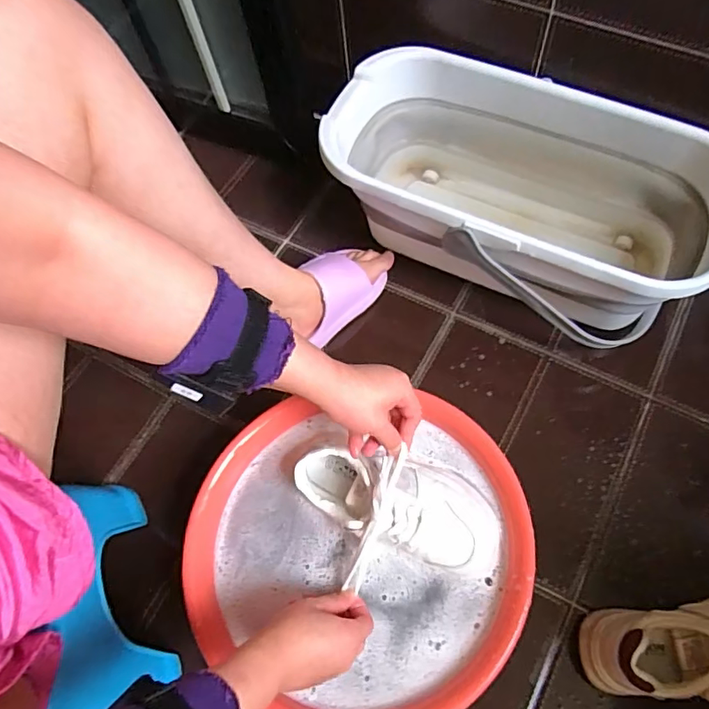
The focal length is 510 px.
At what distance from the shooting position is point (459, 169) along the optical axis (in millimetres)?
812

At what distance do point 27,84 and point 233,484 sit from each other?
15.95 inches

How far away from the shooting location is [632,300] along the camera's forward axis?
0.60m

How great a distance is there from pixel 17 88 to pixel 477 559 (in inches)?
22.33

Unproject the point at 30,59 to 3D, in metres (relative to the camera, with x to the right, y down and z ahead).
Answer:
(-0.228, -0.207, 0.398)

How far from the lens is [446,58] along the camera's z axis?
723 mm

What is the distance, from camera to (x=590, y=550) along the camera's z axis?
602mm

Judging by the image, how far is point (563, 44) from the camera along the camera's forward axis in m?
0.64

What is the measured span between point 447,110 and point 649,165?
29.3cm

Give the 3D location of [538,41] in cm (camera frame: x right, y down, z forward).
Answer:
(23.2, -39.0, 65.7)

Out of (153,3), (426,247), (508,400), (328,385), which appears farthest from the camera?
(153,3)

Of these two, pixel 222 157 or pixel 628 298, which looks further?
pixel 222 157

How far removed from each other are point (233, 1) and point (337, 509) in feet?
2.57

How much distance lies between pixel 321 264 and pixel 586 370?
41.2 cm

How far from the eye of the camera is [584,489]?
25.20 inches

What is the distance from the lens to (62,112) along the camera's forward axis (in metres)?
0.42

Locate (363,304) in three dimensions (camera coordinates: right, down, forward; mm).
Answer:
(15, -73, 766)

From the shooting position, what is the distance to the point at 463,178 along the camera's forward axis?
816 mm

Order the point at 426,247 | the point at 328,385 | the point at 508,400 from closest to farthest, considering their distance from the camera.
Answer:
the point at 328,385 → the point at 508,400 → the point at 426,247

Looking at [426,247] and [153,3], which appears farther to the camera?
[153,3]

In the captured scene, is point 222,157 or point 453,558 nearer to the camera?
point 453,558

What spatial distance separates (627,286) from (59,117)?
556mm

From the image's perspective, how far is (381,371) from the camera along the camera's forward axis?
18.66 inches
